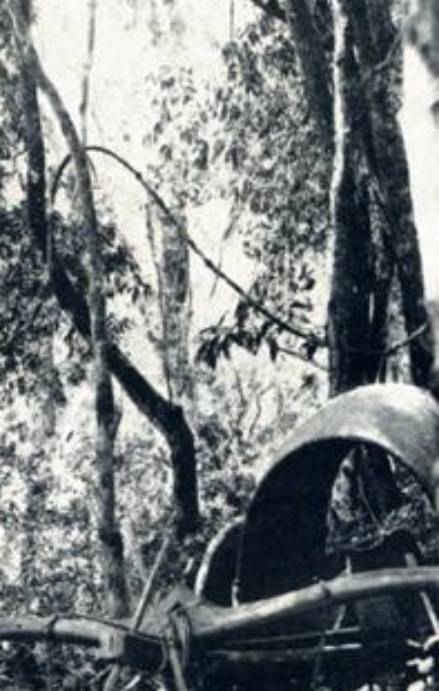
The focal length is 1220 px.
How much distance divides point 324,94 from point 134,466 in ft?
51.0

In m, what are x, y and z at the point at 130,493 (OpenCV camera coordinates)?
(-1.89, 3.13, 25.79)

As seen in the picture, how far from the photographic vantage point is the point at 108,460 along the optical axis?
1222 centimetres

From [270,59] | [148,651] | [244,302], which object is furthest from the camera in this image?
[270,59]

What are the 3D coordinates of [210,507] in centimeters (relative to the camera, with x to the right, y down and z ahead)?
(-13, 232, 1764)

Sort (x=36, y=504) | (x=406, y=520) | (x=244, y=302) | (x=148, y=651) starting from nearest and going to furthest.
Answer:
(x=148, y=651) → (x=406, y=520) → (x=244, y=302) → (x=36, y=504)

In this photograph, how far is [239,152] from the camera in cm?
1533

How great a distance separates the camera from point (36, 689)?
11.1 metres

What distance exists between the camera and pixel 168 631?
689 cm

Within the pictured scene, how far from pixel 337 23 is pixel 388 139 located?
3.45ft

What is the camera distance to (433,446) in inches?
240

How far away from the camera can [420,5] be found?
4.74 metres

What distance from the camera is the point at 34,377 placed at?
18.3m

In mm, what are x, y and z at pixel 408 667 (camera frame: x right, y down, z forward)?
(1063, 1811, 6996)

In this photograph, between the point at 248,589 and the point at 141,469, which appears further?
the point at 141,469

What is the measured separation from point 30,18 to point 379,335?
18.5 ft

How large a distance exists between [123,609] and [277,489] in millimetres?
4881

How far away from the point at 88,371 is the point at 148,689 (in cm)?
923

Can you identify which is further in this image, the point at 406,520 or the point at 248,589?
the point at 406,520

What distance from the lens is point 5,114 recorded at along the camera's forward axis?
16.5m

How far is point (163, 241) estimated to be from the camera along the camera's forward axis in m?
21.1

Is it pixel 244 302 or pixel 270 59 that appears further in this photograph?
pixel 270 59

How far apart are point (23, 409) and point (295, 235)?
10415 mm
